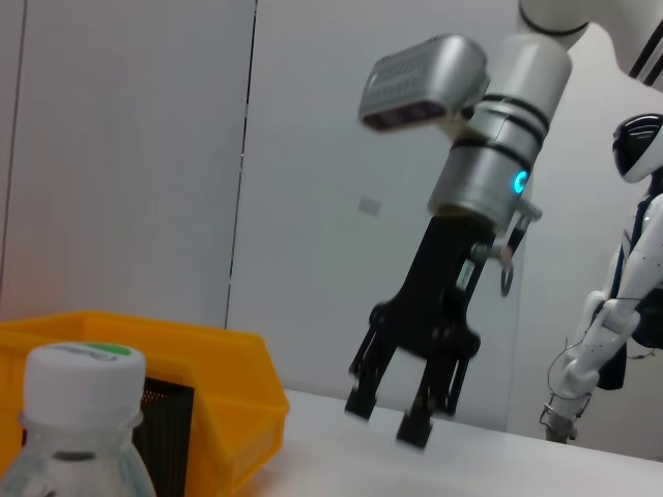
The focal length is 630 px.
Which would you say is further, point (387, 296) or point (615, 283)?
point (615, 283)

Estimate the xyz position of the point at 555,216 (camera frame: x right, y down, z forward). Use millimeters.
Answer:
(892, -134, 2454)

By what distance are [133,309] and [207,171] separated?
21.7cm

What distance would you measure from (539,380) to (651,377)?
38.5 centimetres

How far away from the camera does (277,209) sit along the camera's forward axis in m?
0.88

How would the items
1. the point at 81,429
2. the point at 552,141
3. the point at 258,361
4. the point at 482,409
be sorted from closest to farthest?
the point at 81,429
the point at 258,361
the point at 482,409
the point at 552,141

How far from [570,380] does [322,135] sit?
1281mm

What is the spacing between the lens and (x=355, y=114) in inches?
33.31

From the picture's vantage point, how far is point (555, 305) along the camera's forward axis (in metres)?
2.44

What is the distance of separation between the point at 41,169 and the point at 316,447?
1.211 ft

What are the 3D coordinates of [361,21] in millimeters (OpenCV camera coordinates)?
(49, -310, 852)

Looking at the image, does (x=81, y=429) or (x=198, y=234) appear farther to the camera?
(x=198, y=234)

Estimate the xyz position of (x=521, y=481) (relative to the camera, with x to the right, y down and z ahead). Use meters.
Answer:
(0.185, 0.217, 0.598)

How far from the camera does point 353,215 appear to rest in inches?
33.13

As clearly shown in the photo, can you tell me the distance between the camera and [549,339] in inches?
96.36

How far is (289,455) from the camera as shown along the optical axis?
601 millimetres

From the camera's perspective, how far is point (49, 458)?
0.18m

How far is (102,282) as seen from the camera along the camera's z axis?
25.68 inches

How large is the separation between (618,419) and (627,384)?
0.14 m

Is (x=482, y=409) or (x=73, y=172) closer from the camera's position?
(x=73, y=172)

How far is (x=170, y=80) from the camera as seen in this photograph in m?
0.74

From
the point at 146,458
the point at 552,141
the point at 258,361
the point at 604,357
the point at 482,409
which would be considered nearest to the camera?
the point at 146,458

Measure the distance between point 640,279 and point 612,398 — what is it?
85.0 centimetres
